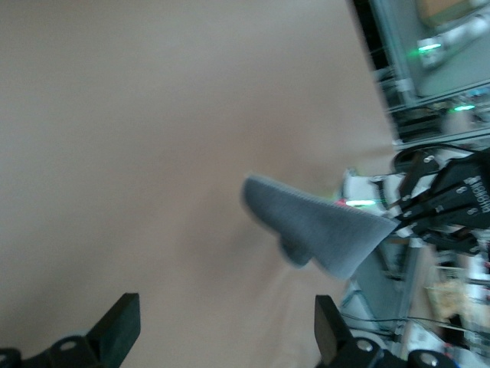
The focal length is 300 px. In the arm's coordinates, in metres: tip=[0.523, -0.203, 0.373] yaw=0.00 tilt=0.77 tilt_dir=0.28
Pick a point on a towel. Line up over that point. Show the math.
Towel: pixel (314, 227)
Spot straight below the gripper: (68, 251)
Error right in the picture ≈ 0.231 m
Error up in the picture ≈ 0.031 m
Picture right, in the arm's axes = (cos(yaw), sin(yaw)) = (cos(0.00), sin(0.00)) = (1.000, 0.000)
Picture up, in the arm's axes = (-sin(yaw), cos(yaw)) = (0.000, 1.000)
Move = error right × picture right + error up × picture up = 0.231 × (1.000, 0.000) + 0.031 × (0.000, 1.000) = (0.231, 0.031) m
New position = tip + move = (0.523, -0.203) + (0.231, 0.031) = (0.754, -0.172) m
Length of the move = √(0.231² + 0.031²) = 0.233 m
Lined up before moving (within 0.02 m)? 0.233 ≥ 0.02, so no
